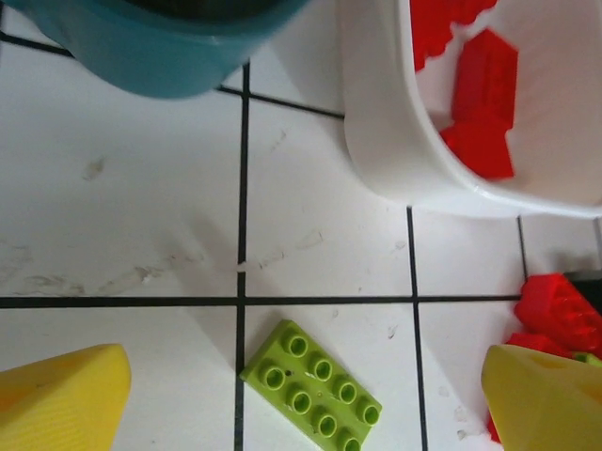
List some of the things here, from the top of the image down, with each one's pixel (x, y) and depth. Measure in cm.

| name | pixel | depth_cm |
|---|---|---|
| red toy brick | [432, 33] | 20.2 |
| teal bowl | [134, 49] | 11.3 |
| red toy brick | [485, 88] | 22.8 |
| white plastic bin | [394, 113] | 15.2 |
| red toy brick | [483, 147] | 20.1 |
| red toy brick | [549, 305] | 22.0 |
| green toy brick | [290, 370] | 15.7 |

